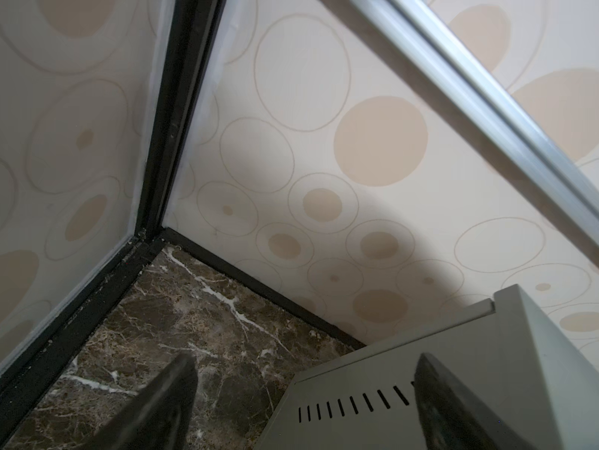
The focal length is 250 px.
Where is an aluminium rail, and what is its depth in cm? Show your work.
Position in the image: (511, 129)
Edges: (492, 166), (535, 122)
Size in pixels = √((535 - 492)² + (166 - 122)²) = 62 px
True size ≈ 6.0 cm
Depth = focal length · true size / size in pixels = 250 · 6.0 / 62 = 24.2 cm
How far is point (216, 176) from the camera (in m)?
0.37
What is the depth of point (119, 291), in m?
0.37
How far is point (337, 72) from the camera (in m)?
0.26
